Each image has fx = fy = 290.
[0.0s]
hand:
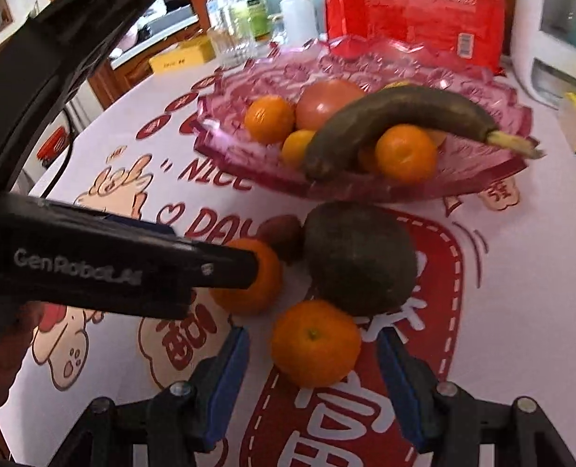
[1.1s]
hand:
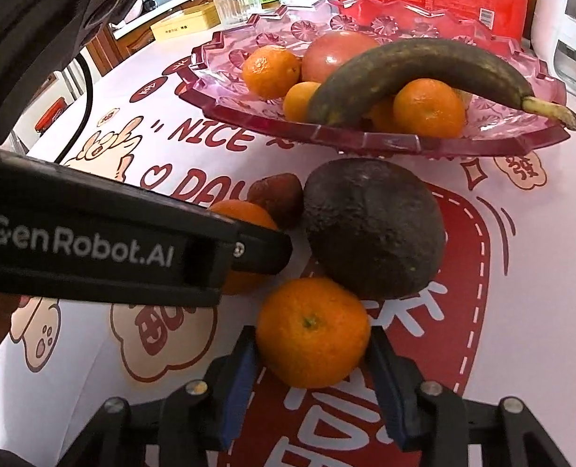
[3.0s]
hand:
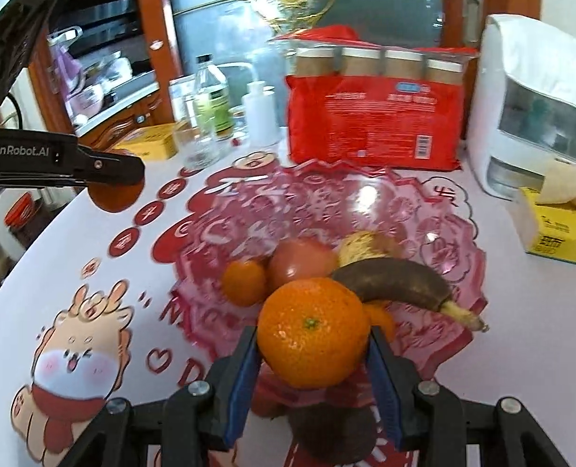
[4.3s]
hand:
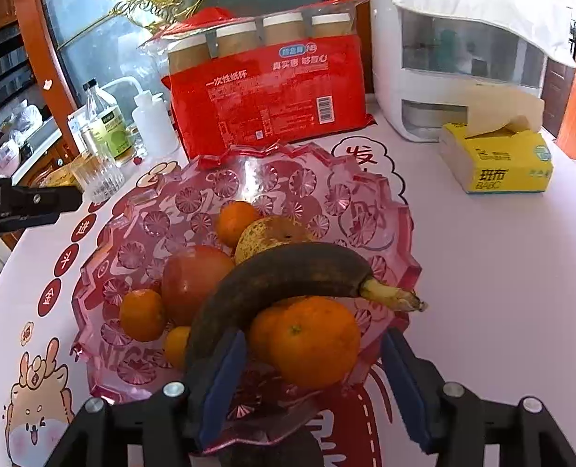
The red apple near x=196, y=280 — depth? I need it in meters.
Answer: 0.192 m
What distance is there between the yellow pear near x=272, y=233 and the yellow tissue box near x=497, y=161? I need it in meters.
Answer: 0.260 m
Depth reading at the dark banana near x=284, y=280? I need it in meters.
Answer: 0.161 m
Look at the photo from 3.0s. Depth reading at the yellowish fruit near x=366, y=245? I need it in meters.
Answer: 0.242 m
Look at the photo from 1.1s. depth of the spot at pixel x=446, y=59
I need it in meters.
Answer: 0.116 m
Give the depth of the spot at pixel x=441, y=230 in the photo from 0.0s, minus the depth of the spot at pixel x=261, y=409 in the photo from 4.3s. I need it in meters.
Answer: 0.052 m
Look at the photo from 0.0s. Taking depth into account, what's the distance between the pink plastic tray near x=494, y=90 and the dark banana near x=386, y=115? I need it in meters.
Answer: 0.139 m
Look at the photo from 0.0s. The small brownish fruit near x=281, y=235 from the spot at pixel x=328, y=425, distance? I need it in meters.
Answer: 0.114 m
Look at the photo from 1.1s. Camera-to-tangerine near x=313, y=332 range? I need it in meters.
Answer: 0.096 m
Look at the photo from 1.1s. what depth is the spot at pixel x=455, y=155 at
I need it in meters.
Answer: 0.085 m
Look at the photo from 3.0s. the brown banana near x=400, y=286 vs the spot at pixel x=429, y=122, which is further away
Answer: The spot at pixel x=429, y=122
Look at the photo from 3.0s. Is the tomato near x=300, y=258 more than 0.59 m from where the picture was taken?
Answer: No
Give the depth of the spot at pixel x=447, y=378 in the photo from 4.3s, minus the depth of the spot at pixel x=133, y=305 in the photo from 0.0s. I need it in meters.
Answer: 0.090 m
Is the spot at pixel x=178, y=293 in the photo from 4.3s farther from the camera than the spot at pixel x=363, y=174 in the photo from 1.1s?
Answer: Yes
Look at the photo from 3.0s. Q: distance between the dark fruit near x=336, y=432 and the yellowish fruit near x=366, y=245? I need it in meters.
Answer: 0.154 m
